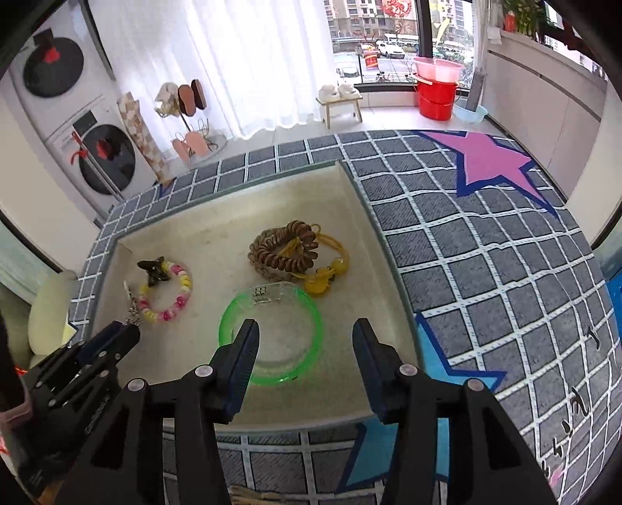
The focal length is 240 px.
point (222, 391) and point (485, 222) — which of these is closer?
point (222, 391)

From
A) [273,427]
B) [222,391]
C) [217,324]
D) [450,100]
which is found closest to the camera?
[222,391]

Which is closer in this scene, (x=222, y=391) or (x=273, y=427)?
(x=222, y=391)

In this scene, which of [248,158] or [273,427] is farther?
[248,158]

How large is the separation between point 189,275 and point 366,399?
7.37 inches

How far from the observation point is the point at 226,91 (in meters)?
1.269

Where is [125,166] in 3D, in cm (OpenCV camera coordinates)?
(-121.7, -67.5, 118.9)

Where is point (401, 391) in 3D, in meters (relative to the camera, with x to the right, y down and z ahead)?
(0.033, 0.043, 0.069)

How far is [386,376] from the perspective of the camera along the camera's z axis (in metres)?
0.073

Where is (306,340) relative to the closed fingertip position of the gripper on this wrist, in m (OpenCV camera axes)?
(0.000, 0.015, 0.030)

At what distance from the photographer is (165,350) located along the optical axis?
0.573ft

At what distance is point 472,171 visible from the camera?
220 millimetres

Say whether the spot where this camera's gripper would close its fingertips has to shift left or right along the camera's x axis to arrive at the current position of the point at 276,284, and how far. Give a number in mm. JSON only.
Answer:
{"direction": "left", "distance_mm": 22}

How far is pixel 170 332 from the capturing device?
0.183m

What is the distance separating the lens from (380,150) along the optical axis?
265mm

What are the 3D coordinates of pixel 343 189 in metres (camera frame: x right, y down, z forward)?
(0.037, -0.073, 0.220)

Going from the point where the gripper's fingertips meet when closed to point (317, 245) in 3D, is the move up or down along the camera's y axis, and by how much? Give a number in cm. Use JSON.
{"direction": "up", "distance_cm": 5.1}

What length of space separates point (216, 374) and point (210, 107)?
1862mm

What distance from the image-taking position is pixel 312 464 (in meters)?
0.115

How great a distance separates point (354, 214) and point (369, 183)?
0.055 metres

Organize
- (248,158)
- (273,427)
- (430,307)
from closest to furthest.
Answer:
(273,427) → (430,307) → (248,158)

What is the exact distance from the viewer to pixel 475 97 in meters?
1.091

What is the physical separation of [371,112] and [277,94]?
69.0cm

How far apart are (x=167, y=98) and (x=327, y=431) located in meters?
1.817

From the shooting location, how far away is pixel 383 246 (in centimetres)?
15.7

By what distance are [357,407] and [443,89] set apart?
5.898ft

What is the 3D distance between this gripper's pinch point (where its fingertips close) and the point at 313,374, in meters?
0.039
